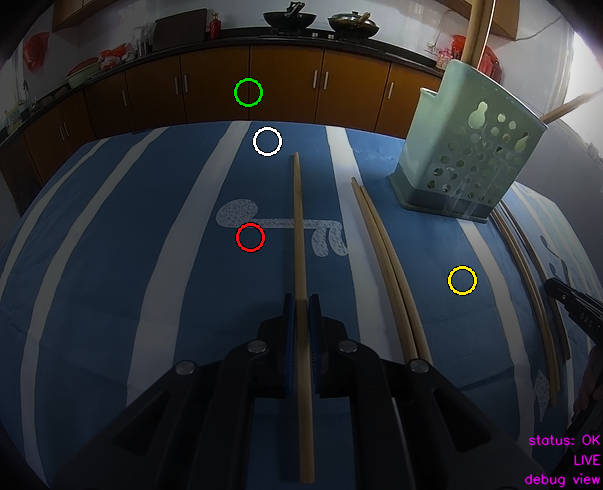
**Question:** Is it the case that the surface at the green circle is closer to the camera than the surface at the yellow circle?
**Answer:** No

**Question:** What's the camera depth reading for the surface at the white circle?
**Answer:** 9.9 inches

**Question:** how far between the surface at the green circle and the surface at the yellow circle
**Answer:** 51.0 inches

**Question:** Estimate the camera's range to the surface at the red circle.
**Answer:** 6.3 inches

